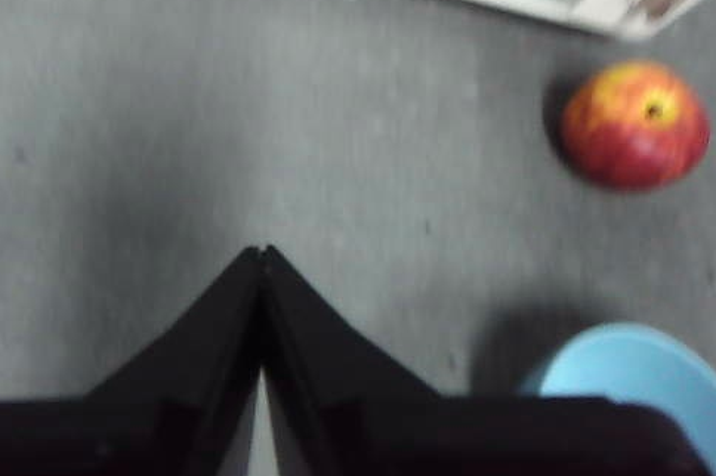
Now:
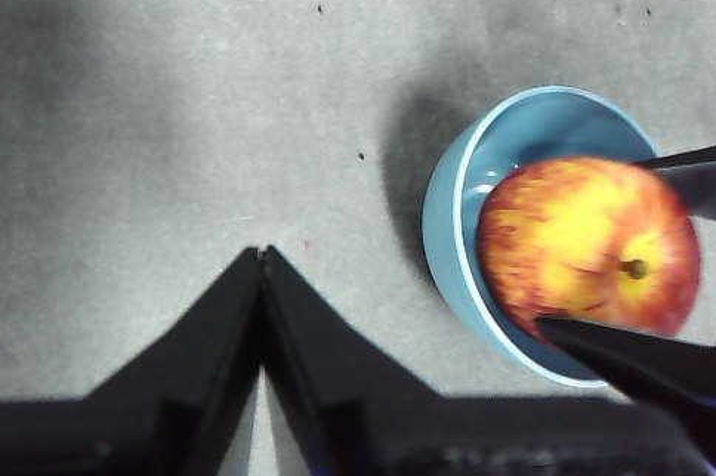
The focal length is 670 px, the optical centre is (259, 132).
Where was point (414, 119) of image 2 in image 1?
[505, 339]
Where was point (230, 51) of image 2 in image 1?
[346, 247]
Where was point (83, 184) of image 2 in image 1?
hidden
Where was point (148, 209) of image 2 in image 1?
hidden
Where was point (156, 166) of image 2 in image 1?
hidden
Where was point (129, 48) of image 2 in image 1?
[266, 231]
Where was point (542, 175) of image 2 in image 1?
hidden
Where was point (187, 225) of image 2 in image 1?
hidden
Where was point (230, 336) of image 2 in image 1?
on the gripper
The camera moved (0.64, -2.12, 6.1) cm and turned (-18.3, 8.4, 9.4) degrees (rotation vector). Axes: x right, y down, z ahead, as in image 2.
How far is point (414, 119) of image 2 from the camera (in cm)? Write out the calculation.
In image 1: (505, 339)
Lens distortion: small
With the camera's turn undone = (505, 339) rotated by (18.3, -8.4, -9.4) degrees = (403, 84)
Shift in y = 84 - 119 = -35 px
Pixels from centre = 84 - 132 = -48 px
Depth = (focal length * move down - pixels from centre * move ahead) / shift = (670 * (-2.12) - (-48) * 6.1) / (-35) = (-1420.4 - (-292.8)) / (-35) = -1127.6 / (-35) = 32.2 cm
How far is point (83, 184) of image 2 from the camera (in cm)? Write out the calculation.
In image 1: hidden, so can't triangulate
Depth by eye: about 26.3 cm
